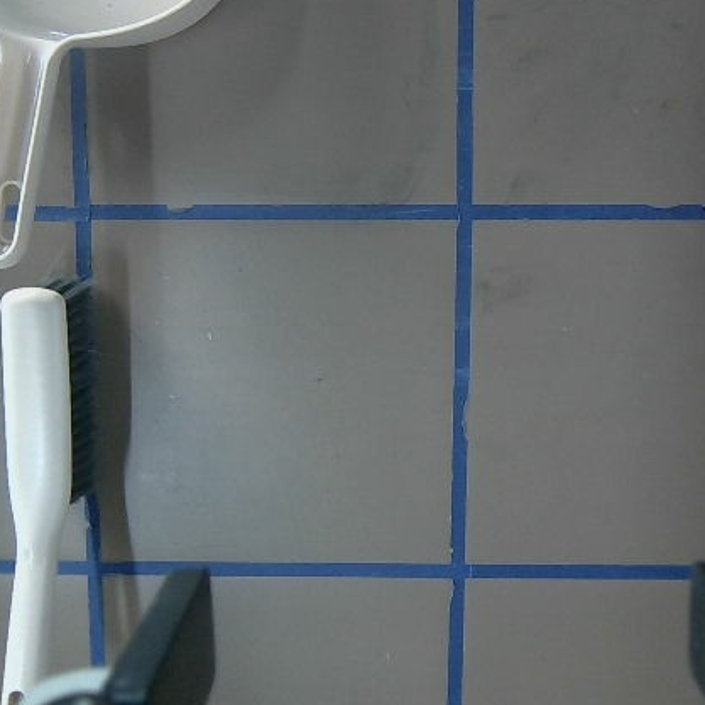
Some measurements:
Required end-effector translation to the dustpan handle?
Left by 0.228 m, then up by 0.126 m, then forward by 0.303 m.
